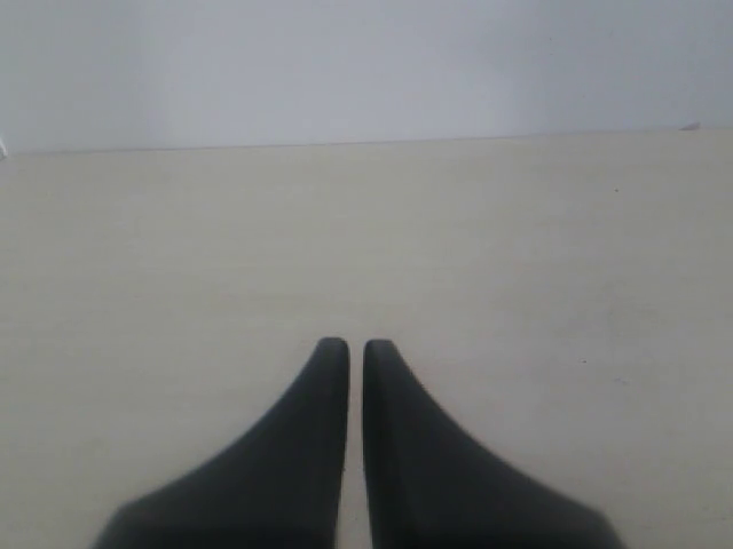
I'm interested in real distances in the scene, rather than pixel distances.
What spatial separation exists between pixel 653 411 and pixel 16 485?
35.5 cm

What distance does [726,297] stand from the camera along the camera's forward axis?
40.9cm

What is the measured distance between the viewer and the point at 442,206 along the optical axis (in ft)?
1.74

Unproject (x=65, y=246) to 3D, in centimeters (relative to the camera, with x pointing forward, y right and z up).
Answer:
(49.7, -26.1, 0.2)

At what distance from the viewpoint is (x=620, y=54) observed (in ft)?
1.97

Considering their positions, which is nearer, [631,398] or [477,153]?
[631,398]

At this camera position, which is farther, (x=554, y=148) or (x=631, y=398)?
(x=554, y=148)

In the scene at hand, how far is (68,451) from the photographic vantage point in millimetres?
322

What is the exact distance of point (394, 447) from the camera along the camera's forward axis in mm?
75

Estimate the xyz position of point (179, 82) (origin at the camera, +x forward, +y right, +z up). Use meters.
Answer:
(0.595, -0.194, 0.175)

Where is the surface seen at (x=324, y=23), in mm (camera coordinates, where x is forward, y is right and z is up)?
(567, -39, 226)

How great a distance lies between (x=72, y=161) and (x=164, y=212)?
17.5 centimetres

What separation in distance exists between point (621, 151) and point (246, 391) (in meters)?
0.48

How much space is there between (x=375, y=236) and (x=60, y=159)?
391 mm

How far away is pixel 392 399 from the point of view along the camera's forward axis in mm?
89

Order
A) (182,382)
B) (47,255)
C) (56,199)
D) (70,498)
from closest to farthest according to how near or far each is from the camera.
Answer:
(70,498) < (182,382) < (47,255) < (56,199)

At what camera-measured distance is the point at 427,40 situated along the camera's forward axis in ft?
1.91

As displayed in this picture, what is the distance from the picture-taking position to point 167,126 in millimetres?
622

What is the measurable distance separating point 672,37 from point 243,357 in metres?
0.54

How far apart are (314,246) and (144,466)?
8.80 inches

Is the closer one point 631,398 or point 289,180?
point 631,398

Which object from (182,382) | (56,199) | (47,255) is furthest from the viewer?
(56,199)

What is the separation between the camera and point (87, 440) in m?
0.33
